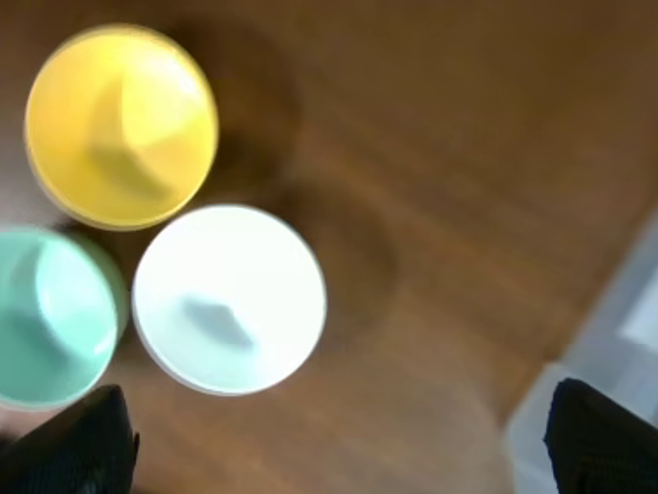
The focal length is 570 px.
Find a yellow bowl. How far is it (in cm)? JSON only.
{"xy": [123, 112], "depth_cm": 38.8}
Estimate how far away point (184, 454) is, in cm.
41.6
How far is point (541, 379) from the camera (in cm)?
39.5
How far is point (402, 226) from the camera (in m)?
0.390
